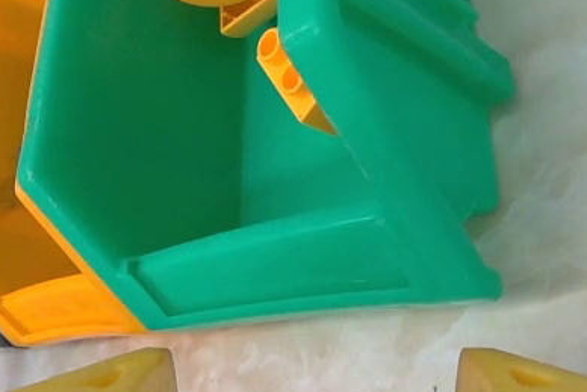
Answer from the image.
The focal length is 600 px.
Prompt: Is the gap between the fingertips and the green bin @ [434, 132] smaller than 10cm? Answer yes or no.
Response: yes

